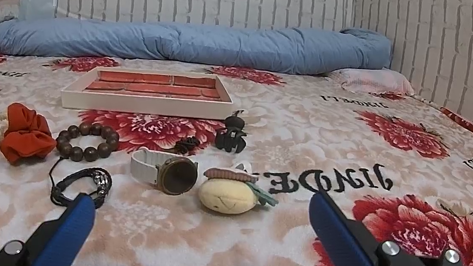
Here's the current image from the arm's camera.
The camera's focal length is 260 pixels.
Keeping the watch where it is, which way must the orange scrunchie be moved to reach it, right or left? Return JSON.
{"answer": "right"}

Is the watch narrow enough for the robot's fingers, which open to 10 cm? Return JSON.
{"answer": true}

